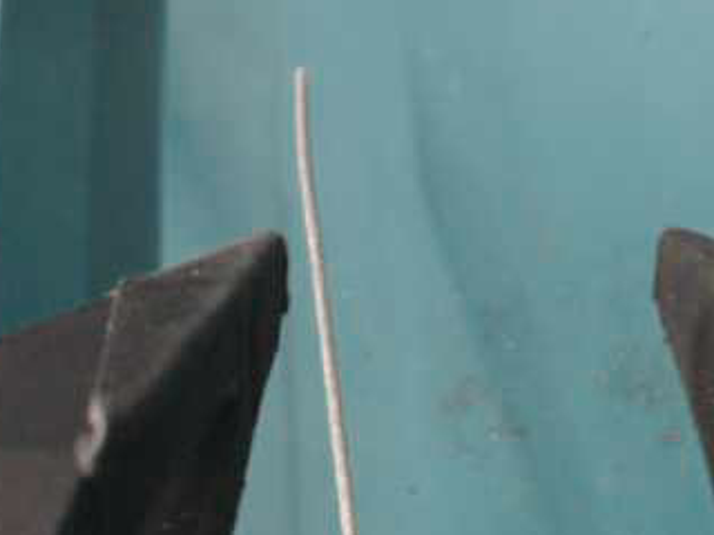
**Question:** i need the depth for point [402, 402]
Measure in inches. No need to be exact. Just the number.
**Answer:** 10

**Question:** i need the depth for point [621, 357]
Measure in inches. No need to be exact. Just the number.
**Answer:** 10

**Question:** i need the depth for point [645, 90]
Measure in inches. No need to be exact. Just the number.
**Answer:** 10

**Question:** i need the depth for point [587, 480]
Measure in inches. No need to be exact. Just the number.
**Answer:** 10

